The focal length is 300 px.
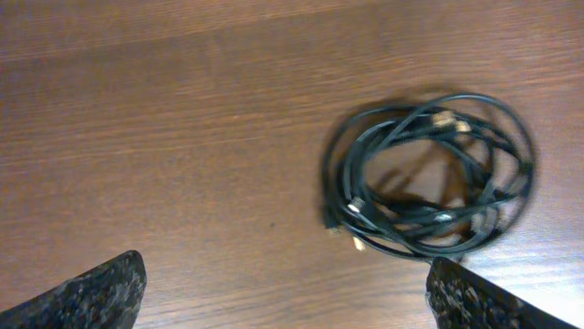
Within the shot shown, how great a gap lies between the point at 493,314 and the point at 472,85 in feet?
0.842

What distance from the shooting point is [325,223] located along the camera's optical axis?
10.71 inches

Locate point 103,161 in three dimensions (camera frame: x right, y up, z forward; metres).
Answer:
(-0.180, 0.004, 0.279)

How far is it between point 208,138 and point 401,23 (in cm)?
20.7

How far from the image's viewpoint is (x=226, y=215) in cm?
27.5

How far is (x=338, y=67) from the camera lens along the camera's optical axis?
0.273m

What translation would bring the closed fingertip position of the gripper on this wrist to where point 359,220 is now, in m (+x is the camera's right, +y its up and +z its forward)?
(0.057, -0.013, 0.156)

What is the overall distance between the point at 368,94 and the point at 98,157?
0.855 ft

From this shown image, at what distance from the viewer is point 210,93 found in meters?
0.276

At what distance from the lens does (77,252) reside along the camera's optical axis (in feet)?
0.917

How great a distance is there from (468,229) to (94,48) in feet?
1.269

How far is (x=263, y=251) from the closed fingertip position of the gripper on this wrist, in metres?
0.186

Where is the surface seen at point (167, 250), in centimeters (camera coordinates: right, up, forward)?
(-11.8, -8.0, 27.7)

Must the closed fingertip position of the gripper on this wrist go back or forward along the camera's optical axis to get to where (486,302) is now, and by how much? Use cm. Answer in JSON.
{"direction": "back", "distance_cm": 2.5}

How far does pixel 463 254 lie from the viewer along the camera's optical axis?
261 millimetres

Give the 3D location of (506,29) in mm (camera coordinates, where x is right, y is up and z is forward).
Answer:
(196, 125, 269)

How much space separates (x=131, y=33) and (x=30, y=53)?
0.101 m

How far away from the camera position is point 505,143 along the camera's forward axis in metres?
0.260

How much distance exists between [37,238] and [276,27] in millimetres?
303

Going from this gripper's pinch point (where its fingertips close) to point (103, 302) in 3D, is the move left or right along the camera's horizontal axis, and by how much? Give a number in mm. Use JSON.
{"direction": "left", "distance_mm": 47}

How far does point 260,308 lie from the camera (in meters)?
0.274

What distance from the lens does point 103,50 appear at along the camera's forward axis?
0.280m
